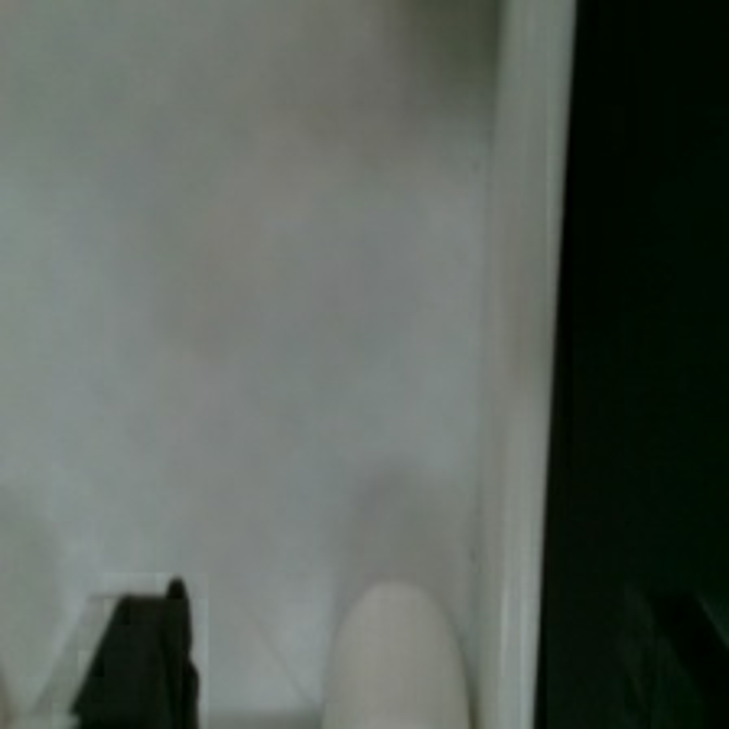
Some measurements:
The point at (255, 196) — depth, in inches? No need to be exact. -> About 4 inches from the camera.
Checking: how far is the point at (235, 170) from my camera right now, in inches? No need to be exact. -> The point at (235, 170) sits about 4 inches away.
Verify: the point at (587, 271) has smaller depth from the camera than the point at (248, 528). Return a boolean. -> True
How distant is the point at (235, 170) from the point at (248, 528), in inches? No need to be exact. -> It comes to 2 inches.
Checking: how far is the point at (138, 170) from my camera right now, in inches? No need to be exact. -> Somewhere near 4 inches.
